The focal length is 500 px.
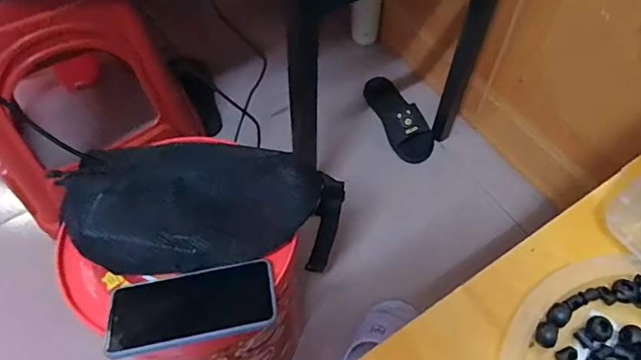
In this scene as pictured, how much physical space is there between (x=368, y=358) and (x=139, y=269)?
29.2cm

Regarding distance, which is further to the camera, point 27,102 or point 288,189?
point 27,102

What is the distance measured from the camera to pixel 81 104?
4.027 feet

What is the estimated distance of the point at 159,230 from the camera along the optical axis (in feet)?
1.75

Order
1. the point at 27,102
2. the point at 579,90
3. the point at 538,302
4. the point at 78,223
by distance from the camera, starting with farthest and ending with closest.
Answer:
1. the point at 27,102
2. the point at 579,90
3. the point at 78,223
4. the point at 538,302

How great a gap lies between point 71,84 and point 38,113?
9.6 centimetres

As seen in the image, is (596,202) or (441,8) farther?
(441,8)

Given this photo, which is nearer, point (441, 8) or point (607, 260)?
point (607, 260)

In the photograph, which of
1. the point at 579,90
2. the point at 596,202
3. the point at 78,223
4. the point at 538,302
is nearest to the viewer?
the point at 538,302

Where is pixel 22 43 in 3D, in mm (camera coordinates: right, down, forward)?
(-403, -185, 689)

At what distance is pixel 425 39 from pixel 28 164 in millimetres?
834

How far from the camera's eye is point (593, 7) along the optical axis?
705 mm

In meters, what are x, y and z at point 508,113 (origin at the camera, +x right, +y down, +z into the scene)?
(0.388, -0.138, 1.002)

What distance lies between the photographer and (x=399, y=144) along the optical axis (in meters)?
1.05

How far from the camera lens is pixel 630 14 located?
65.7cm

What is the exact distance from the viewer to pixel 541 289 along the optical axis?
1.207 ft

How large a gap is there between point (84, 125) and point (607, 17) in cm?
116.6

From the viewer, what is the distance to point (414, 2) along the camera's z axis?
3.553 feet

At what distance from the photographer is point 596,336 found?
0.35 m

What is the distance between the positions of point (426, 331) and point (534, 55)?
0.66 m

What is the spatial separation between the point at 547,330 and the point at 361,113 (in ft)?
2.61

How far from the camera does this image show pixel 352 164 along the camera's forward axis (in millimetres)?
1041

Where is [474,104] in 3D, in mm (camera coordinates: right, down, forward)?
(339, -166, 1072)
